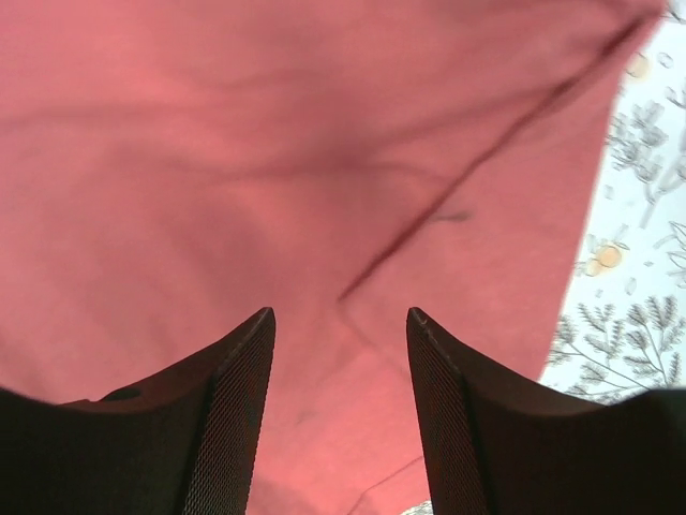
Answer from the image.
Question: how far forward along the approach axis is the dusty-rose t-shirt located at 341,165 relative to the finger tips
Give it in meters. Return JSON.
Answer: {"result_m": 0.081}

